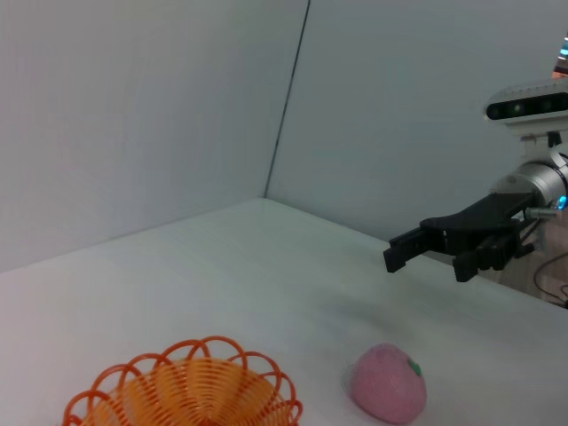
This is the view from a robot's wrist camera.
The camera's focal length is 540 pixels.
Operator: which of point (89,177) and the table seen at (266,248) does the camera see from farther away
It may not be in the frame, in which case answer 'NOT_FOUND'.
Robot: table seen at (266,248)
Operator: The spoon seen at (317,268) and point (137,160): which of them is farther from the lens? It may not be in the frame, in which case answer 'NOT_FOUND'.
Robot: NOT_FOUND
